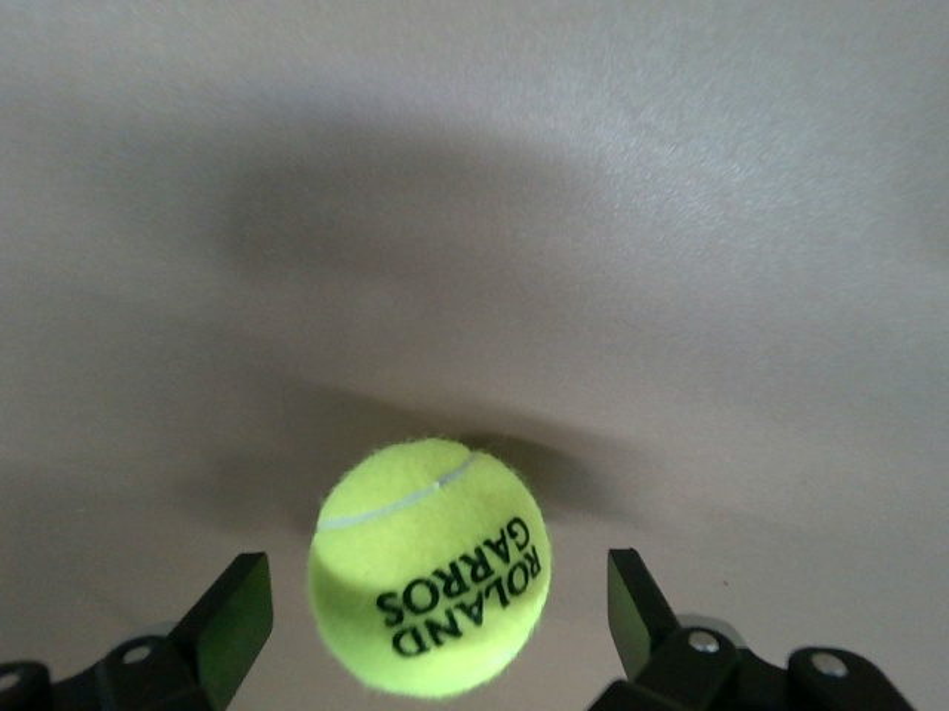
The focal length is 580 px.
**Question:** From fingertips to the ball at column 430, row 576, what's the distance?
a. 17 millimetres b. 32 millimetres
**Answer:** b

